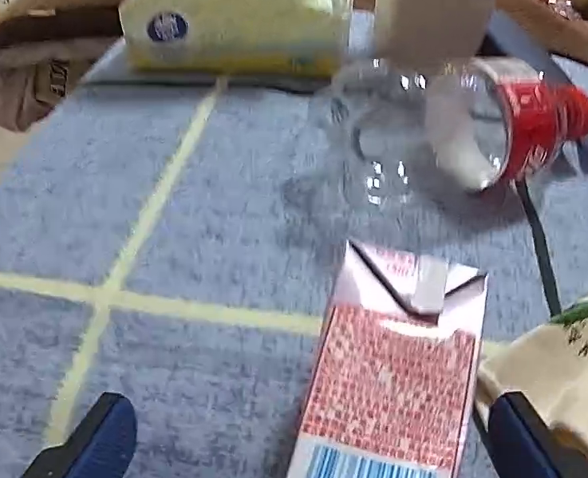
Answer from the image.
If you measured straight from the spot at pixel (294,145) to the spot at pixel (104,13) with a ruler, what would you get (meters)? approx 0.386 m
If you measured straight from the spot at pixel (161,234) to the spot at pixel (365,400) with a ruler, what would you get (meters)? approx 0.121 m
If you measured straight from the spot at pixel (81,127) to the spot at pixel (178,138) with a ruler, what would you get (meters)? approx 0.058 m
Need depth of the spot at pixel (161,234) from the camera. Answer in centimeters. Somewhere near 18.9 cm.
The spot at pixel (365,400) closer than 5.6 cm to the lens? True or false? False
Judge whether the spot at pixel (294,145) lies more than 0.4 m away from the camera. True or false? False
